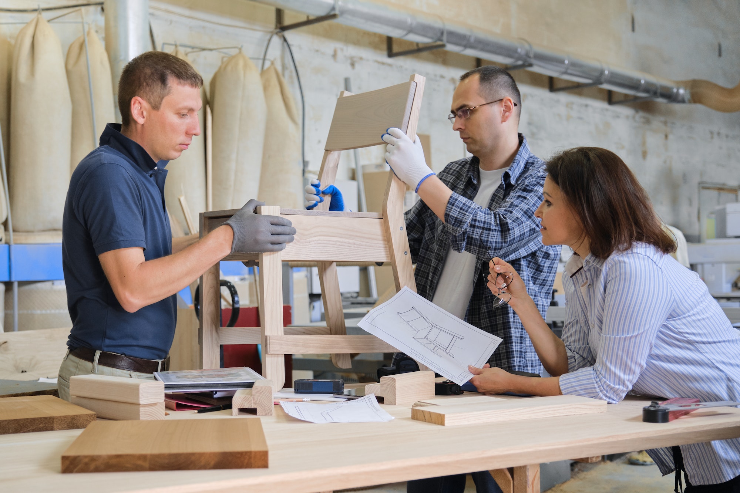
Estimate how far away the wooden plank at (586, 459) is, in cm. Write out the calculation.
Edges: (573, 461), (602, 457)
Real size: about 5.0 cm
Size in pixels = sqrt((602 - 573)^2 + (461 - 457)^2) = 29 px
Focal length: about 660 px
Distance = focal length * real size / size in pixels = 660 * 5.0 / 29 = 113.8 cm
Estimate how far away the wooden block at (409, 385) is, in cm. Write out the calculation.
Edges: (379, 390), (435, 382)
Real size: about 12.0 cm
Size in pixels = sqrt((435 - 379)^2 + (390 - 382)^2) = 57 px
Distance = focal length * real size / size in pixels = 660 * 12.0 / 57 = 138.9 cm
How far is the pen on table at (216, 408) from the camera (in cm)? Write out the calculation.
Edges: (197, 411), (232, 406)
Real size: about 7.1 cm
Size in pixels = sqrt((232 - 197)^2 + (411 - 406)^2) = 35 px
Distance = focal length * real size / size in pixels = 660 * 7.1 / 35 = 133.9 cm
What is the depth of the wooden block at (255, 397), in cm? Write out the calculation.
Edges: (232, 399), (273, 399)
Real size: about 7.8 cm
Size in pixels = 273 - 232 = 41 px
Distance = focal length * real size / size in pixels = 660 * 7.8 / 41 = 125.6 cm
